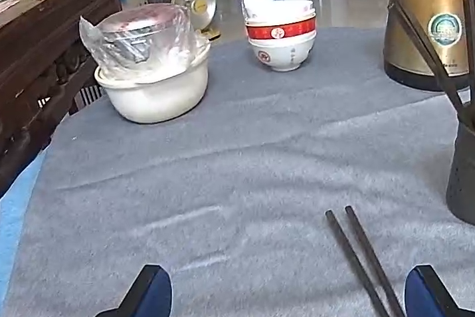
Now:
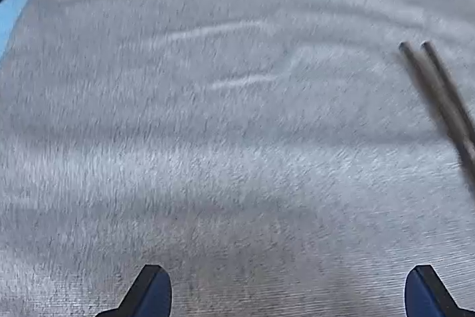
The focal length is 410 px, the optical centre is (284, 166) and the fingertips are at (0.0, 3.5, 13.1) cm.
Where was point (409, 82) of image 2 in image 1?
[335, 243]
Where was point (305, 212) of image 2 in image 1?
out of view
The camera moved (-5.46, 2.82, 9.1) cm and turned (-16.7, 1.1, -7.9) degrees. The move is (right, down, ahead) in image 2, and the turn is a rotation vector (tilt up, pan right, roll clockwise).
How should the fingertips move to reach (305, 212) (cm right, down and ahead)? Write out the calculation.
In image 1: out of view, so can't triangulate
Depth ≈ 21.8 cm
Right of the camera = (x - centre x) * depth / focal length = (305 - 284) * 21.8 / 410 = 1.1 cm
Down from the camera = (y - centre y) * depth / focal length = (212 - 166) * 21.8 / 410 = 2.4 cm
From the fingertips = (right, down, depth) - fingertips = (1.1, 2.4, 21.8) - (0.0, 3.5, 13.1) = (1.1, -1.1, 8.7) cm
Between the fingers? no
